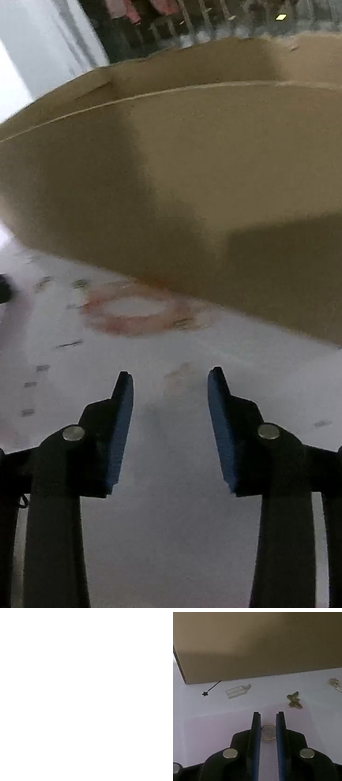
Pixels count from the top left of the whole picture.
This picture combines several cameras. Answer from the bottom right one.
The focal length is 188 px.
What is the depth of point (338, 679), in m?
0.171
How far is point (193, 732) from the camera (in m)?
0.124
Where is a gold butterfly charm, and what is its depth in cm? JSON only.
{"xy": [294, 699], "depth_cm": 15.2}
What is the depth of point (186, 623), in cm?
10.3
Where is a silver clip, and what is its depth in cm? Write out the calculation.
Location: (238, 691)
Opposite edges: (227, 695), (251, 687)
Apparent size = sqrt((251 - 227)^2 + (695 - 687)^2) = 25 px
True size ≈ 2.1 cm
Distance = focal length * true size / apparent size = 188 * 2.1 / 25 = 15.8 cm
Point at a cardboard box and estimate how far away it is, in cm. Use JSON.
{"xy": [298, 612], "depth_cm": 11.4}
